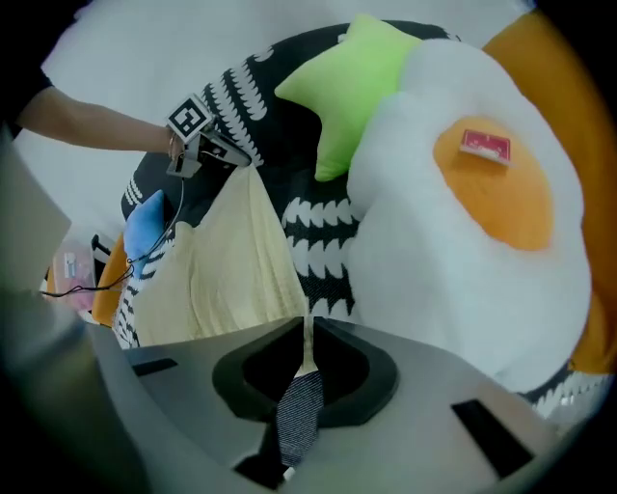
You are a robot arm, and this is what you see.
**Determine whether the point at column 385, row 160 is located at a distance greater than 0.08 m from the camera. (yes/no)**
Yes.

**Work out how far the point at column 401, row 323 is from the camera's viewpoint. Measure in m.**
~0.080 m.

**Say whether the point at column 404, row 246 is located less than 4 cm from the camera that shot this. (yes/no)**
No.

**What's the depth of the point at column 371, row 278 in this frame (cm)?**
~10.6 cm.

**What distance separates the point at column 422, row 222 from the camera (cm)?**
~8.2 cm.

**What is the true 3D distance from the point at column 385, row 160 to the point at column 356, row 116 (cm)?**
~10.5 cm.

